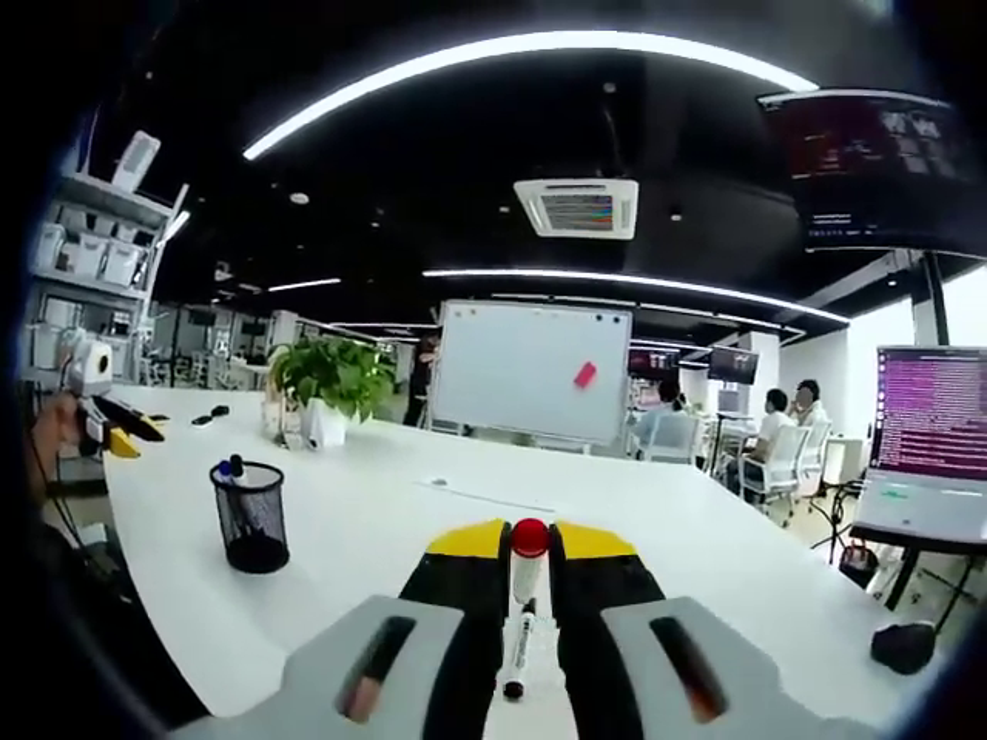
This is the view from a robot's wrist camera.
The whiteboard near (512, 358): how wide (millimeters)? approximately 588 millimeters
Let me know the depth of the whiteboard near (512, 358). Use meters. approximately 1.51 meters
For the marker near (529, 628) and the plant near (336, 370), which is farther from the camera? the plant
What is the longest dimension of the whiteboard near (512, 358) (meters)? approximately 0.90 meters
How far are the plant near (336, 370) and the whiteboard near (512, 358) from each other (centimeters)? approximately 90 centimeters
